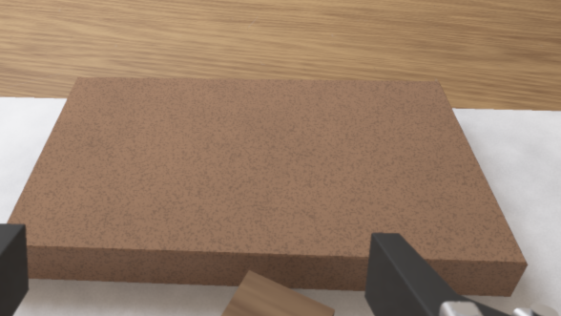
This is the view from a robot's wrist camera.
| the box seen at (260, 185) sideways correction | 3.0 centimetres right |
| the box seen at (260, 185) approach depth from the gripper tips | 13.4 centimetres |
